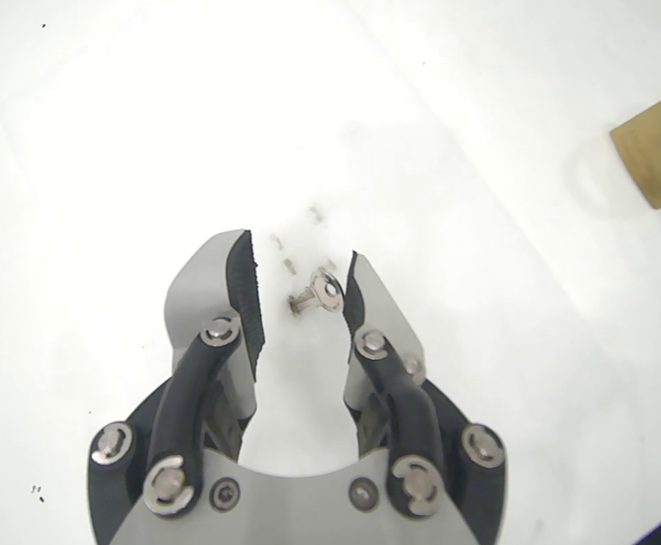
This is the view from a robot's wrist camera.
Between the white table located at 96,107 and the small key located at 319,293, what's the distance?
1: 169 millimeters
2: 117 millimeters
1
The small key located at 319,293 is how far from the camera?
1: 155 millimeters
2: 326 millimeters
1
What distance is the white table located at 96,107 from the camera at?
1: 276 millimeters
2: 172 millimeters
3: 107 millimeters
2
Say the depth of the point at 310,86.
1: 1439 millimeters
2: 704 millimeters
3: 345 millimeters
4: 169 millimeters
4
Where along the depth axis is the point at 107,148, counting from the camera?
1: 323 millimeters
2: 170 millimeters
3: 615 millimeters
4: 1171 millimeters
2
